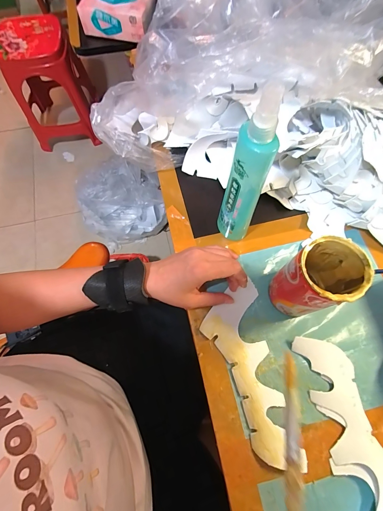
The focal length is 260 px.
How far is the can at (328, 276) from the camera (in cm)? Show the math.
Edges: (268, 291), (371, 263)
Physical size ~ 12.4 cm
Size in the image = sqrt((371 - 268)**2 + (291 - 263)**2) = 107 px
Distance = focal length * physical size / size in the image = 260 * 12.4 / 107 = 30.1 cm
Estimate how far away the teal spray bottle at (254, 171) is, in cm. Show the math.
Edges: (273, 82), (234, 240)
Physical size ~ 18.1 cm
Size in the image = sqrt((273 - 234)**2 + (240 - 82)**2) = 163 px
Distance = focal length * physical size / size in the image = 260 * 18.1 / 163 = 28.9 cm
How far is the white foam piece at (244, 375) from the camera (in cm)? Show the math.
Edges: (235, 292), (281, 470)
Physical size ~ 22.8 cm
Size in the image = sqrt((281 - 235)**2 + (470 - 292)**2) = 184 px
Distance = focal length * physical size / size in the image = 260 * 22.8 / 184 = 32.2 cm
